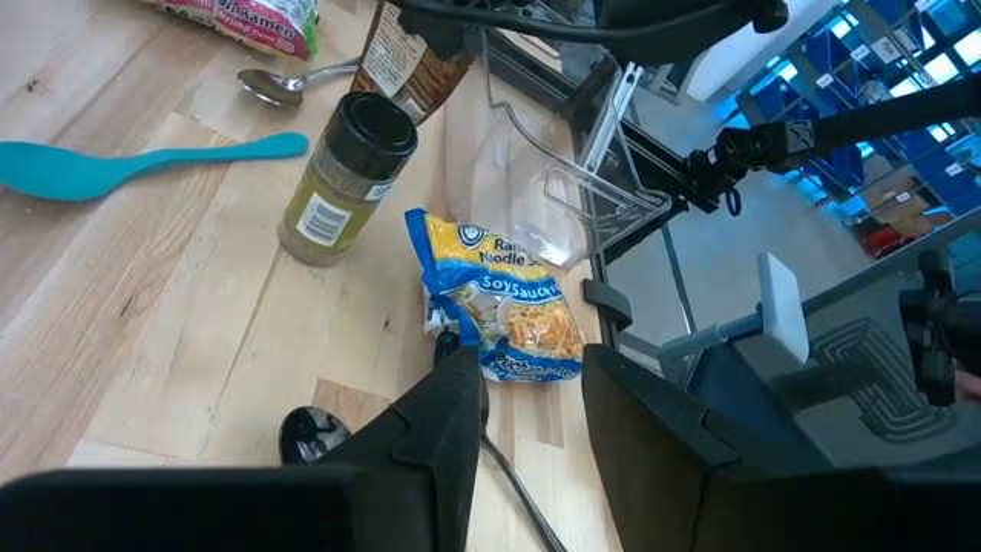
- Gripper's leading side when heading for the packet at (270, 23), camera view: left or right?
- Left.
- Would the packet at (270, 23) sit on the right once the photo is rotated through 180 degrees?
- Yes.
